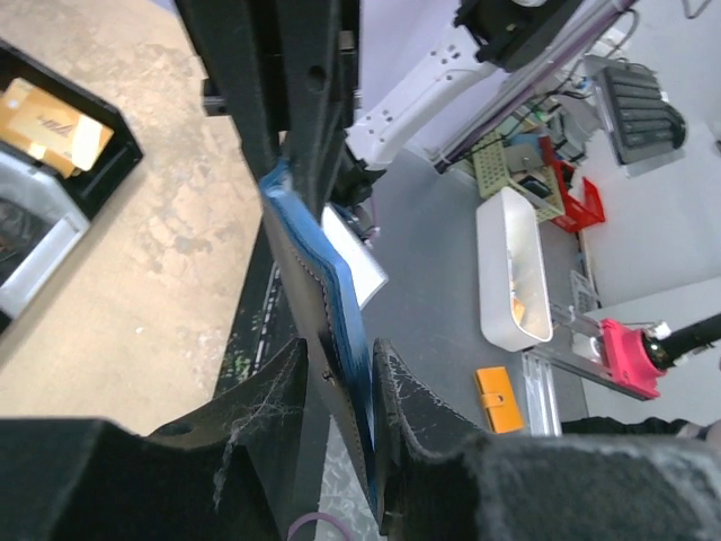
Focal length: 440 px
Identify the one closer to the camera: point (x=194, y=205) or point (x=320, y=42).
Point (x=320, y=42)
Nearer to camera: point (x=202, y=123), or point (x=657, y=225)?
Point (x=202, y=123)
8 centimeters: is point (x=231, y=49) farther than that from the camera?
Yes
